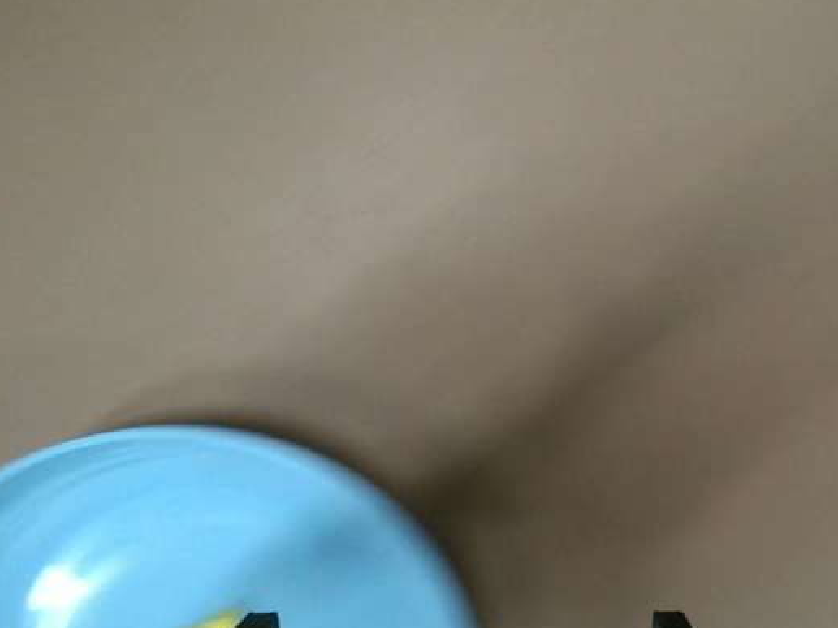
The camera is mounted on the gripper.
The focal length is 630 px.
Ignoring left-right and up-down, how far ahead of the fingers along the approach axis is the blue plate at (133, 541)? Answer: Around 2.3 in to go.
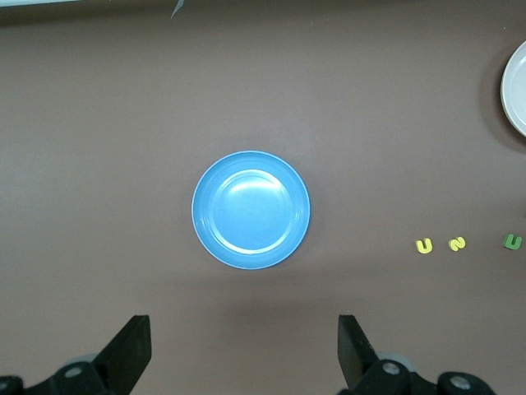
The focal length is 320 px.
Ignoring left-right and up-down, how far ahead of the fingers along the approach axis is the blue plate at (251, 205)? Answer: Around 15.3 in to go.
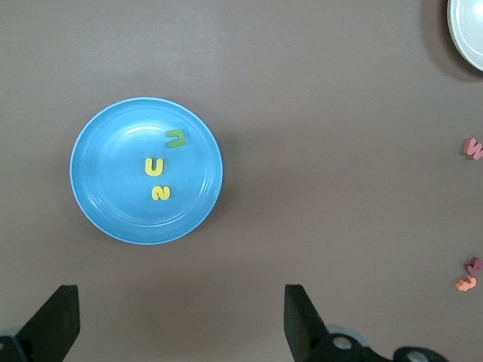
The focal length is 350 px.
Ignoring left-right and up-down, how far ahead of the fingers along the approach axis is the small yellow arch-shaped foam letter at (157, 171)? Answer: Around 12.3 in to go.
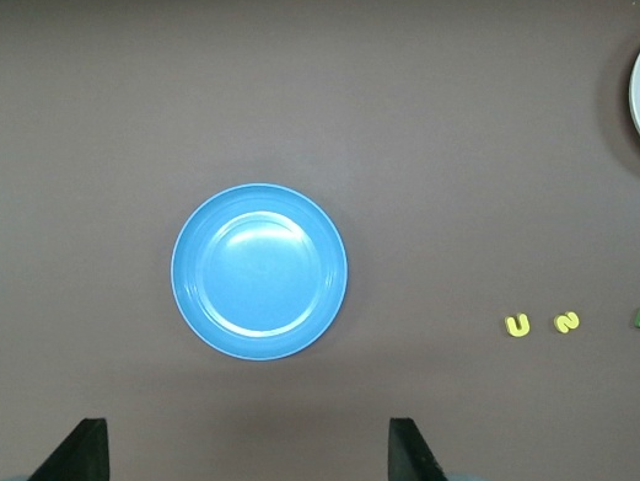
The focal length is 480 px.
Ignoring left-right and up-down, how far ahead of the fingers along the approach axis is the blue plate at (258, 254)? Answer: Around 15.3 in to go.
